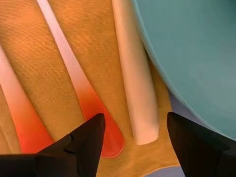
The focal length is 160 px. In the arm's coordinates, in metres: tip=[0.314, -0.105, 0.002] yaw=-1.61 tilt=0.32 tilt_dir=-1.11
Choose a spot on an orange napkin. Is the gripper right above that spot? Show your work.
Orange napkin: at (25, 52)
Where the gripper would land: (132, 116)
Gap right in the image: about -0.065 m
Gap up in the image: about 0.043 m
Image right, in the arm's axes = (cos(yaw), sin(yaw)) = (cos(-1.61), sin(-1.61)) = (-0.039, -0.999)
Image up, in the arm's axes = (-sin(yaw), cos(yaw)) = (0.999, -0.039)
Move = gap right * image right + gap up * image up = -0.065 * (-0.039, -0.999) + 0.043 * (0.999, -0.039) = (0.045, 0.063) m
Target = tip + move = (0.314, -0.105) + (0.045, 0.063) = (0.359, -0.042) m
Length of the move = sqrt(0.045^2 + 0.063^2) = 0.077 m
Lined up (within 0.02 m)? 0.077 >= 0.02, so no
